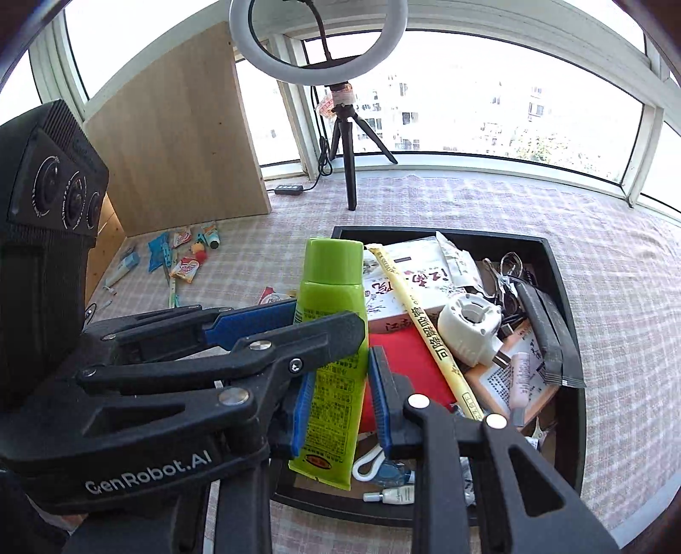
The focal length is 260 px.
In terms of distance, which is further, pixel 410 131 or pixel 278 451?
pixel 410 131

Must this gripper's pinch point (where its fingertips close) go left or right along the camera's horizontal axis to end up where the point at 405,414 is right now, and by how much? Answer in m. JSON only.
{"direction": "right", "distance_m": 0.019}

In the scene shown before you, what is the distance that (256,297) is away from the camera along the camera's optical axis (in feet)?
1.241

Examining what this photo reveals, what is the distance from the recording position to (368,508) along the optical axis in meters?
0.186

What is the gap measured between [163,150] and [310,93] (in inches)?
13.05

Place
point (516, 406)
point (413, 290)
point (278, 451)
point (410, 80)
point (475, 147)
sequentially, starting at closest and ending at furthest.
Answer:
point (278, 451) → point (516, 406) → point (413, 290) → point (410, 80) → point (475, 147)

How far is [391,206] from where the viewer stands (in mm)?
448

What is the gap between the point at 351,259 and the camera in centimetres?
11.6

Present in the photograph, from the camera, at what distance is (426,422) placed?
68 millimetres

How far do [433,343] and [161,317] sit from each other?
0.210 meters

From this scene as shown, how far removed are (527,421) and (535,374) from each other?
4.8 cm

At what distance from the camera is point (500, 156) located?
18.44 inches

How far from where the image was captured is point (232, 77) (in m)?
0.312

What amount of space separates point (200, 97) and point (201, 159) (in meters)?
0.129

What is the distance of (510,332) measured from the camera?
22.6 cm

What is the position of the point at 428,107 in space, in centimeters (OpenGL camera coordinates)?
(18.0, 36.3, -43.1)

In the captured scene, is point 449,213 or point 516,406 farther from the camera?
point 449,213

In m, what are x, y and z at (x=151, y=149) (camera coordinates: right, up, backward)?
(-0.418, 0.296, -0.408)

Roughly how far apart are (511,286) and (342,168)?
418 mm

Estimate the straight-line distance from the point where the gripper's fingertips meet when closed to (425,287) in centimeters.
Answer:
17.3

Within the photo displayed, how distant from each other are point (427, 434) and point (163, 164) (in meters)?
0.635

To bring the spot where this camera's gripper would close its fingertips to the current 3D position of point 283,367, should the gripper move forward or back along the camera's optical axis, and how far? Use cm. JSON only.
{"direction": "back", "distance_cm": 5.4}

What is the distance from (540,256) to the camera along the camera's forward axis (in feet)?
0.967

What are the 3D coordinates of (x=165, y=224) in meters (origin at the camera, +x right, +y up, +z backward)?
(-0.451, 0.152, -0.551)

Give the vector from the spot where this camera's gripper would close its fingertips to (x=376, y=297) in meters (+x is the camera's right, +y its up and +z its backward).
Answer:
(0.037, 0.022, -0.150)

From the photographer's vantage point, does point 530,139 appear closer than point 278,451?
No

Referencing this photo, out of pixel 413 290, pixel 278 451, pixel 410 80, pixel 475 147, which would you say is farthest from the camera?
pixel 475 147
